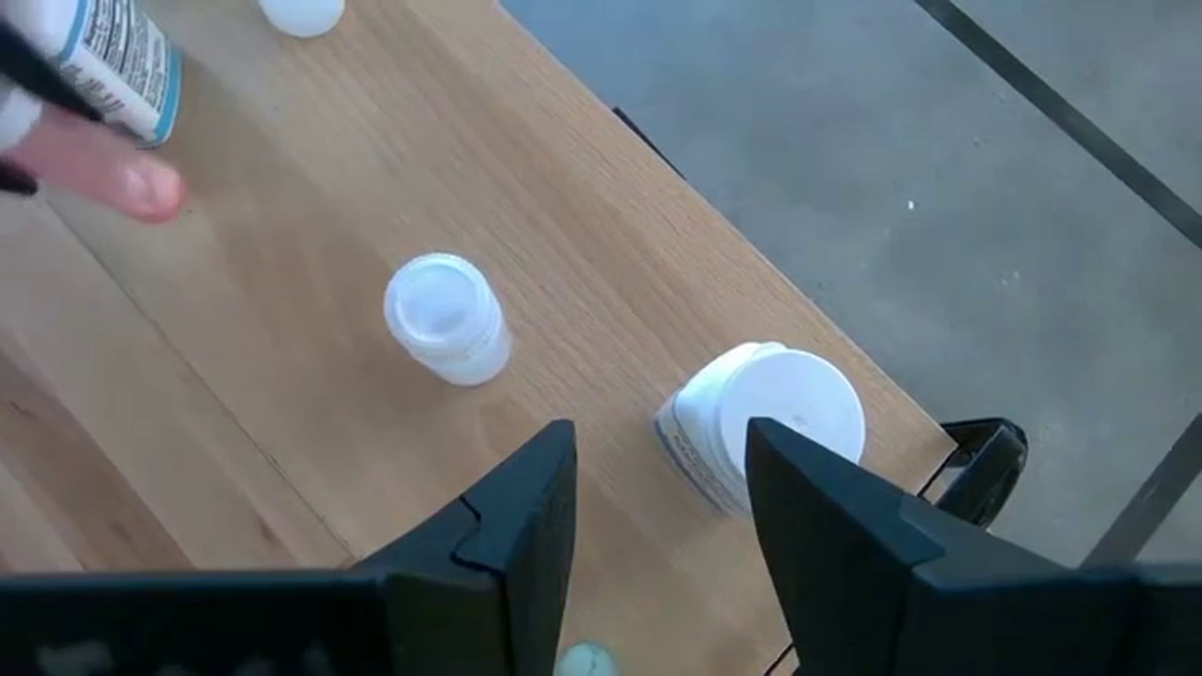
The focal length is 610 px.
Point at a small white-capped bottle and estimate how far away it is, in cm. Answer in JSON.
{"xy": [444, 316], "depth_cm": 18.0}
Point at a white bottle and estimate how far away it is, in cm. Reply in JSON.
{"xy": [98, 36], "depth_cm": 20.7}
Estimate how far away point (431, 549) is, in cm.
6.1
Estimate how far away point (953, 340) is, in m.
1.309
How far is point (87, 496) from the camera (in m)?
0.350
